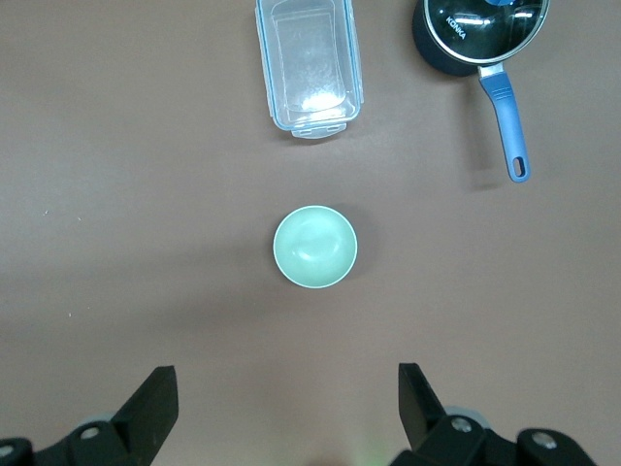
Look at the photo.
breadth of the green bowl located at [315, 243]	0.14 m
